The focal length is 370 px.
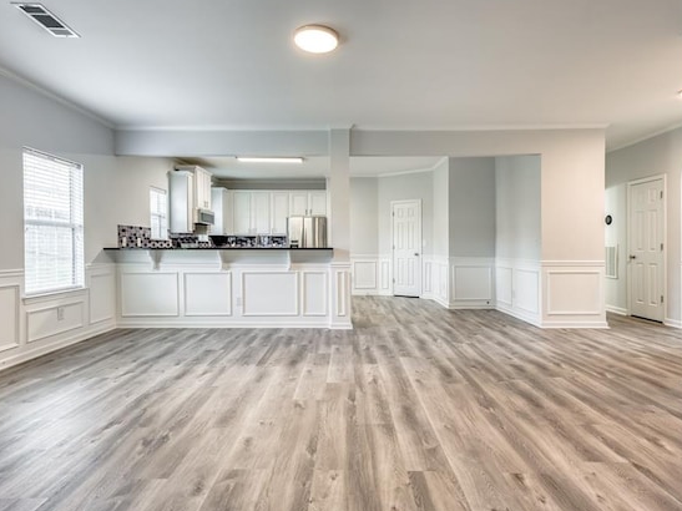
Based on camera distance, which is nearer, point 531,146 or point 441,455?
point 441,455

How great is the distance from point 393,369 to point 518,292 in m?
3.18

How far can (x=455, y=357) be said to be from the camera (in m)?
3.54

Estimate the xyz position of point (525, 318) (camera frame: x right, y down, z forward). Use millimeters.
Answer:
(2625, 895, 5181)

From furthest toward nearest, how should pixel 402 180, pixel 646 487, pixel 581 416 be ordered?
1. pixel 402 180
2. pixel 581 416
3. pixel 646 487

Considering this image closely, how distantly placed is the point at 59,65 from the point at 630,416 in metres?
4.96

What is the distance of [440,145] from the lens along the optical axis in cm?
475

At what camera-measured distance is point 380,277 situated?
27.6 feet

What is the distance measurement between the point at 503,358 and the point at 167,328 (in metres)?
4.06

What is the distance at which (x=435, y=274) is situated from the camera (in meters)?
7.31

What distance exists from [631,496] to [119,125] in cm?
579

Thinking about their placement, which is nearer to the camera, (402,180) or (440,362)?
(440,362)

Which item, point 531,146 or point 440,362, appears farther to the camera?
point 531,146

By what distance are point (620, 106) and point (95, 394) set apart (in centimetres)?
563

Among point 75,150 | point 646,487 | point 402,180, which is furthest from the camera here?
point 402,180

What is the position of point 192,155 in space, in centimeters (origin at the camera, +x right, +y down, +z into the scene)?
(-190, -129, 488)

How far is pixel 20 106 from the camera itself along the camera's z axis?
351 cm

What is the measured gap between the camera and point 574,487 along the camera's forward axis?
61.7 inches

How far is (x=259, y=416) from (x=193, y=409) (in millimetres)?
467

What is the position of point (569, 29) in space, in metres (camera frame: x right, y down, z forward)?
(1.59, -1.58, 2.53)

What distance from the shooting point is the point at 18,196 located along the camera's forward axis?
3478mm

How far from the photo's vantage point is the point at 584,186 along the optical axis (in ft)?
15.2

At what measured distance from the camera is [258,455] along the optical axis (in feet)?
6.20
